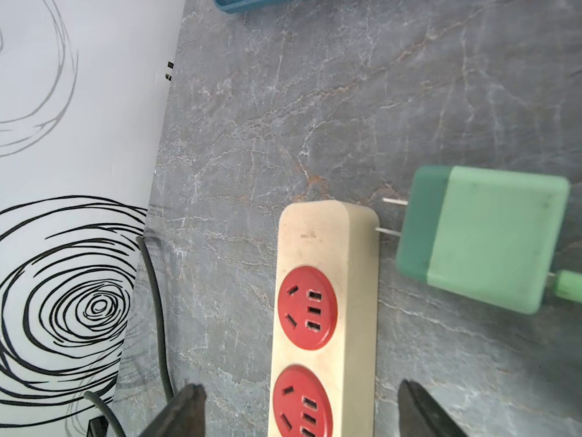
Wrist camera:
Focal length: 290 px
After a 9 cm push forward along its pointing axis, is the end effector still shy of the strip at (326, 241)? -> no
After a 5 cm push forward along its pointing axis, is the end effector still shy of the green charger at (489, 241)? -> no
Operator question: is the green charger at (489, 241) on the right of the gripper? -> yes
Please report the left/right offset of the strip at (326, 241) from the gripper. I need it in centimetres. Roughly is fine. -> 1 right
